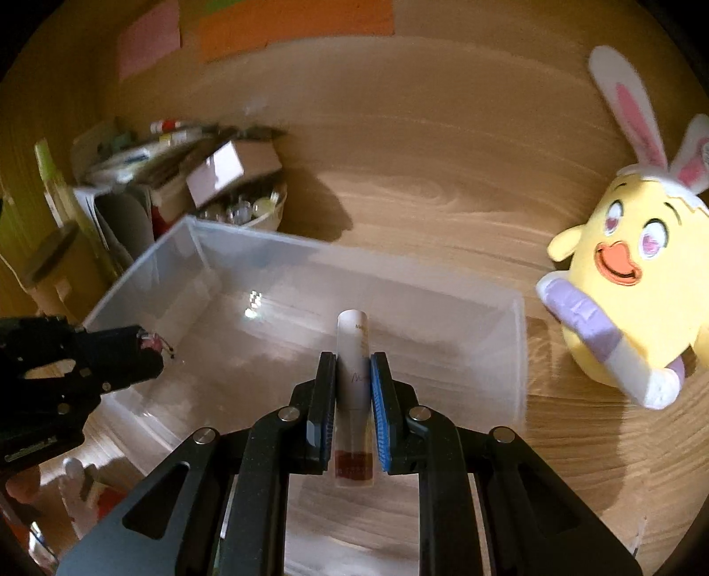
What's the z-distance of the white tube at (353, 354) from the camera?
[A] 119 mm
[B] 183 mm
A
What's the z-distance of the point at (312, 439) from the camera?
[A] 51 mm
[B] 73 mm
B
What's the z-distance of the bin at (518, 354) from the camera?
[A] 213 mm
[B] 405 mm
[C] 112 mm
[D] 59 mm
C
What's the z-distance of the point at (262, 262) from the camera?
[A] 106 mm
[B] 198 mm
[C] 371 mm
B
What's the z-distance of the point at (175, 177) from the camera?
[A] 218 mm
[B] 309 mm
A
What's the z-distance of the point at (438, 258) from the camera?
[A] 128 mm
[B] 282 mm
B
